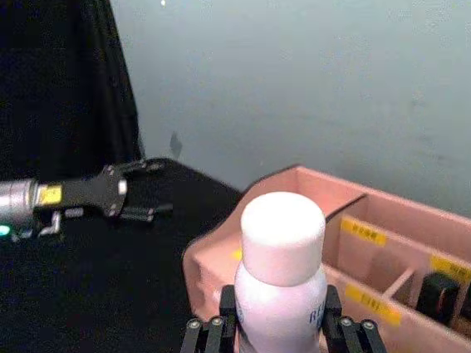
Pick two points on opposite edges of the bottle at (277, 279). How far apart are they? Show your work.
True size ≈ 3.7 cm
Endpoints: (235, 280), (325, 278)
Apparent size = sqrt((325 - 235)^2 + (280 - 278)^2) = 90 px
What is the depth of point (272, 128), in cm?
57.4
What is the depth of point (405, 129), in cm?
40.1
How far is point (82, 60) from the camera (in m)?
0.855
